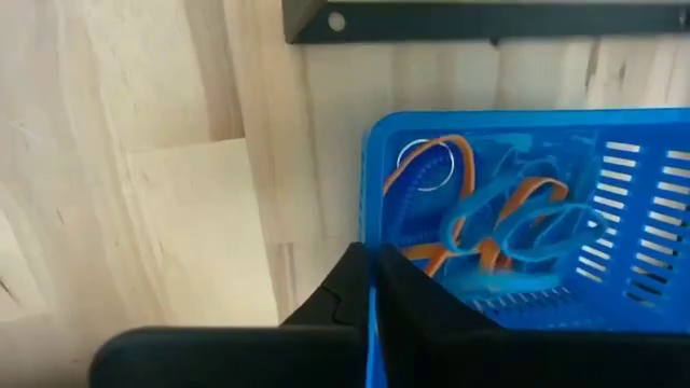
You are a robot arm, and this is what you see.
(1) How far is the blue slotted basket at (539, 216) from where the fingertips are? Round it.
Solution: ~10 centimetres
